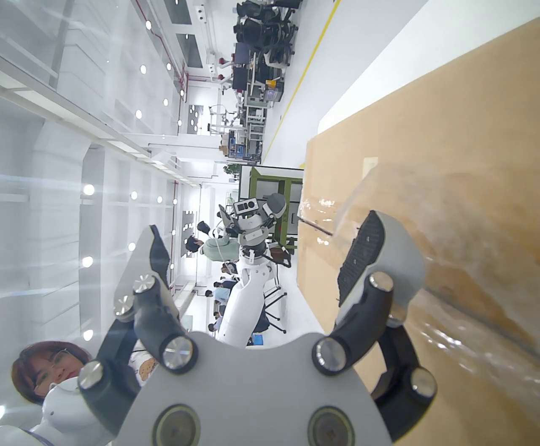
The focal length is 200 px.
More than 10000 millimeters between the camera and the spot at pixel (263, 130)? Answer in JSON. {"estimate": false}
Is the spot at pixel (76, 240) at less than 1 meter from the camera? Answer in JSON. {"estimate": false}
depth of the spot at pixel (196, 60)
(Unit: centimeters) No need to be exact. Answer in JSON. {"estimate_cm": 545}
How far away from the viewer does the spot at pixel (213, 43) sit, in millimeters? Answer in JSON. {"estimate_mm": 4699}
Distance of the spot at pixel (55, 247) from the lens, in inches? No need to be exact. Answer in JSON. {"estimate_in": 127}
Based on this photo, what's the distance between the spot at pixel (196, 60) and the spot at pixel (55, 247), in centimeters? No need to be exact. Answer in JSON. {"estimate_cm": 563}
